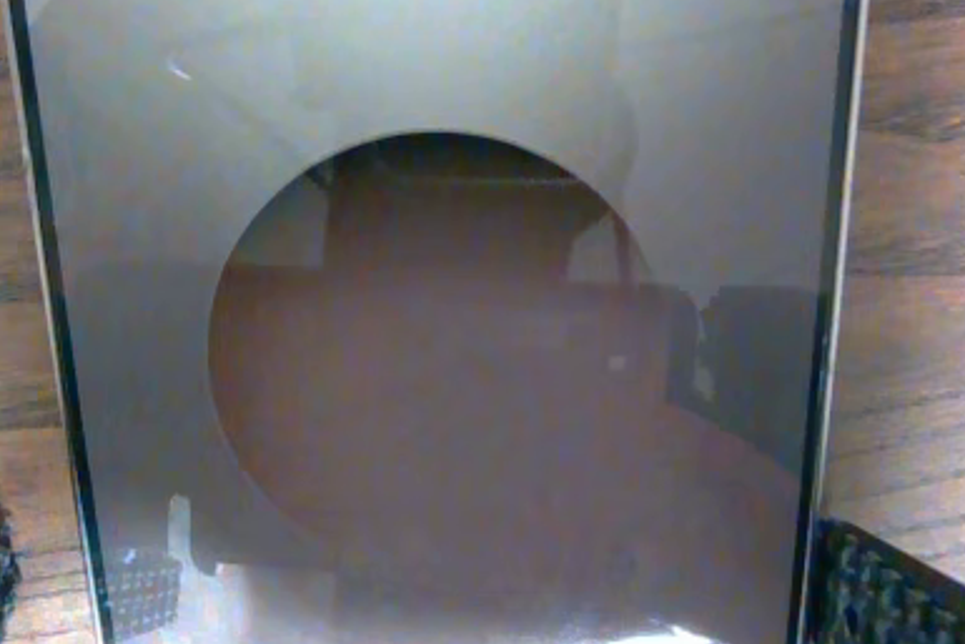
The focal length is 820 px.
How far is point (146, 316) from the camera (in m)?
0.087
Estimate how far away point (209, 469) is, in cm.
9.2
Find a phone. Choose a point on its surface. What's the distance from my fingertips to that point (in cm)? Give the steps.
Where the fingertips would meet: pixel (395, 569), depth ≈ 9.5 cm
Phone: pixel (439, 68), depth ≈ 8.0 cm
Ahead = object depth - fingertip depth = 8.0 - 9.5 = -1.5 cm
Right of the fingertips ≈ 0.4 cm
Down from the fingertips ≈ -5.5 cm
Distance = sqrt(ahead^2 + right^2 + down^2) = sqrt((-1.5)^2 + 0.4^2 + (-5.5)^2) = 5.7 cm
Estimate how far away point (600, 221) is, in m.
0.084
